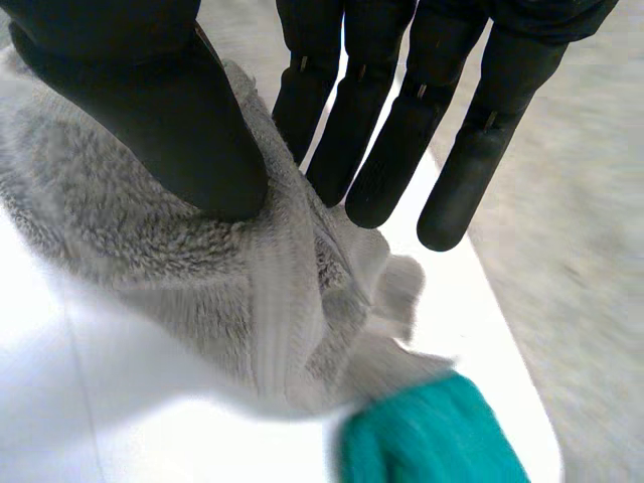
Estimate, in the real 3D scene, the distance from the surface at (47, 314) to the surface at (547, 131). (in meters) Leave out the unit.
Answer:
0.582
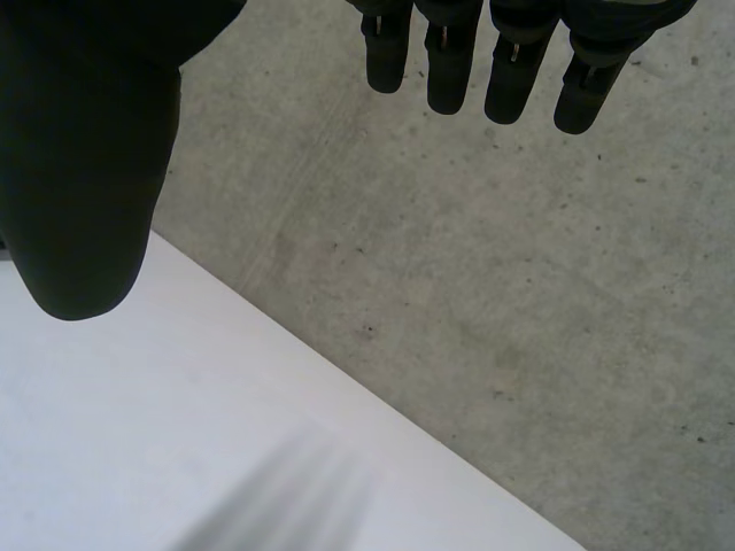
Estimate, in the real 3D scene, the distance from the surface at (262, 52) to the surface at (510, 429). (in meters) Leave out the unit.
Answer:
0.670
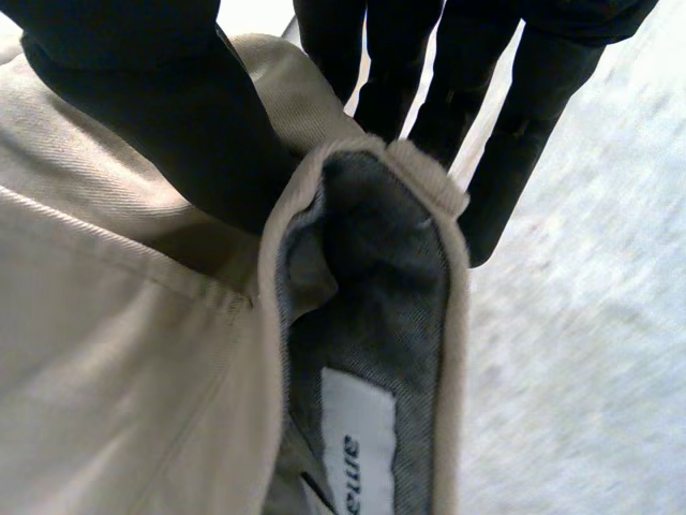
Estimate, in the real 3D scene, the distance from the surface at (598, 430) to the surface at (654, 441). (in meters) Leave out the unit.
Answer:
0.058
